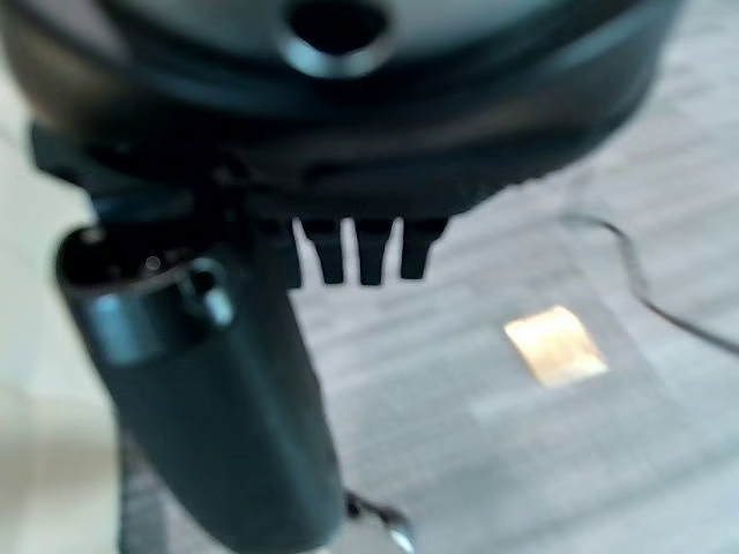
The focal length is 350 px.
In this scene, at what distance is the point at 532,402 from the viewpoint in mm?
557

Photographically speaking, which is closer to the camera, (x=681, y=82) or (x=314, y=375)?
(x=314, y=375)

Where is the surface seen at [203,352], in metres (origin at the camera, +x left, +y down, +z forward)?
(0.031, 0.012, 0.065)

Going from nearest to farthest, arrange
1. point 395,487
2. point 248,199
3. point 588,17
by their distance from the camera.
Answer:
point 588,17 < point 248,199 < point 395,487

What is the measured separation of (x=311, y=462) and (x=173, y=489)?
0.107ft

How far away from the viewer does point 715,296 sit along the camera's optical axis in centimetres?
57.6

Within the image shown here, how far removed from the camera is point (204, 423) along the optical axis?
72 mm

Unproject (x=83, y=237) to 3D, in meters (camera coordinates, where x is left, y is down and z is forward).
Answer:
(0.056, -0.010, 0.069)

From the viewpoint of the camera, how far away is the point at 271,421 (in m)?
0.080

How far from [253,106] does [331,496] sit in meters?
0.101

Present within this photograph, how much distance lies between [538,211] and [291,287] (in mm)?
706

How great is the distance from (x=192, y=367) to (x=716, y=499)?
69.9cm

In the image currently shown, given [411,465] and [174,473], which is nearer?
[174,473]

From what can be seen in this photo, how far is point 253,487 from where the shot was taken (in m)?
0.085

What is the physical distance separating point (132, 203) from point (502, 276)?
0.667 metres

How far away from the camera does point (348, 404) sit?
60.4 cm

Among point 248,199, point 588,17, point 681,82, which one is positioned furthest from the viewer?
point 681,82

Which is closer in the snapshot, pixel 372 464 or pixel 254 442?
pixel 254 442

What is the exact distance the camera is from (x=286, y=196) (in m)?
0.069

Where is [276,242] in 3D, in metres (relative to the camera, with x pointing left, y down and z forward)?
(0.028, -0.014, 0.106)

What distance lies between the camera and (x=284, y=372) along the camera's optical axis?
80mm

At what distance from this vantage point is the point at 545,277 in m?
0.644

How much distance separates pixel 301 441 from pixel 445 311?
58.5 centimetres
